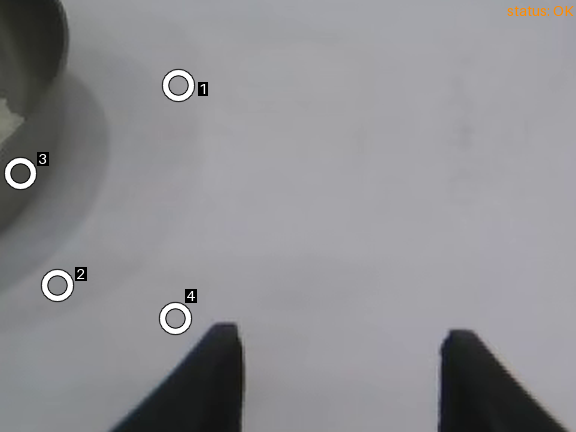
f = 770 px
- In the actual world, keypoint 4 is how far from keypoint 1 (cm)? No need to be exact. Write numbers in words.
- eleven centimetres
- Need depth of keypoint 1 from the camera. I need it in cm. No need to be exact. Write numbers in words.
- thirty-two centimetres
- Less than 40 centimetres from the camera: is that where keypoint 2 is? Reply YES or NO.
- YES
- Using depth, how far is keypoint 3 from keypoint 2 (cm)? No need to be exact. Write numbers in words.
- four centimetres
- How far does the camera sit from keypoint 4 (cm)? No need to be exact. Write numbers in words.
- twenty-five centimetres
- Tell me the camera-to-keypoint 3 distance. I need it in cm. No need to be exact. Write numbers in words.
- twenty-four centimetres
